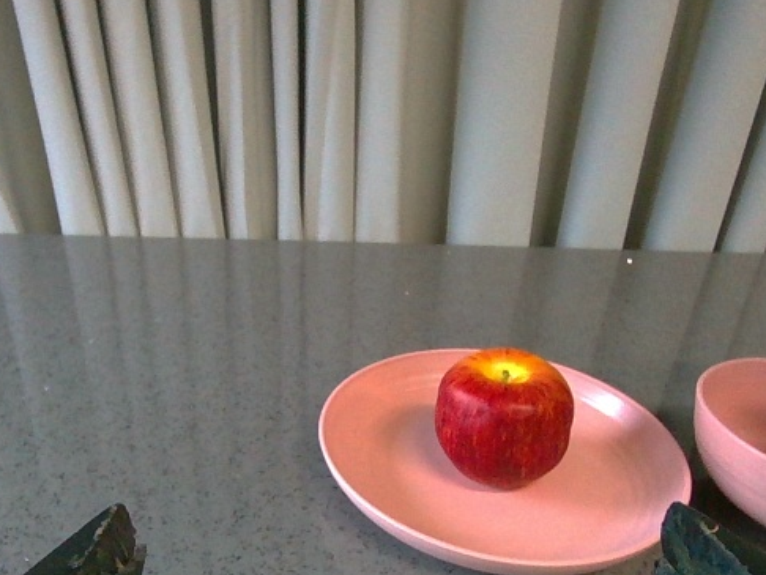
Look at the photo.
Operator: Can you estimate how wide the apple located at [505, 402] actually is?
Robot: about 2.7 inches
